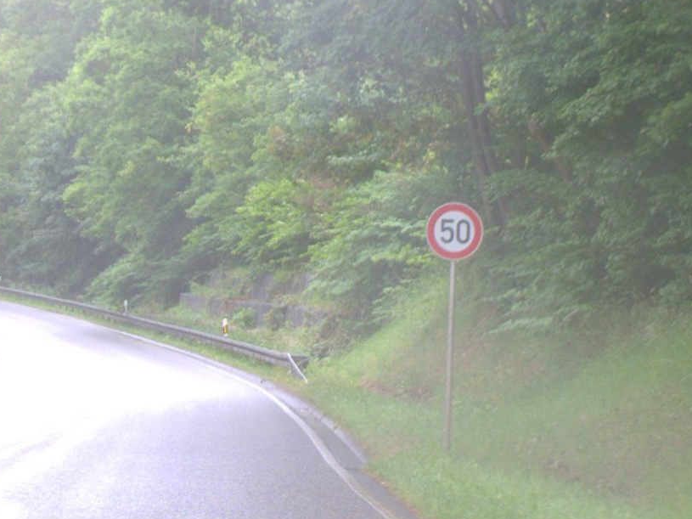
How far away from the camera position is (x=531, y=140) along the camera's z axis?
54152 millimetres

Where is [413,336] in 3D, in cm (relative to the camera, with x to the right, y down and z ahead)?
(157, 177, 6739)

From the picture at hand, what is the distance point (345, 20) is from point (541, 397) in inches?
387

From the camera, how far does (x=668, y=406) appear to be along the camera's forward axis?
119ft

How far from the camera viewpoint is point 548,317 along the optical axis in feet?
175

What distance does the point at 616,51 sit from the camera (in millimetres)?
43955

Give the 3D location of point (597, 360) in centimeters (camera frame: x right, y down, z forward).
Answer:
(399, 160, 4643)

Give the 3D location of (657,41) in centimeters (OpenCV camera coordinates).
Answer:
(459, -320, 4326)

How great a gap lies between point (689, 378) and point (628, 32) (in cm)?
863

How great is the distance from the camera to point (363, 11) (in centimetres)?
5341

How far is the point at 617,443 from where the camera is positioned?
3469cm

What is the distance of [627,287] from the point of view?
48.5 m

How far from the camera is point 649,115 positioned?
42639 millimetres

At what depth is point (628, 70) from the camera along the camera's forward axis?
43.6 m

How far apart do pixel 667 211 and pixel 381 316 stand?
29.0m
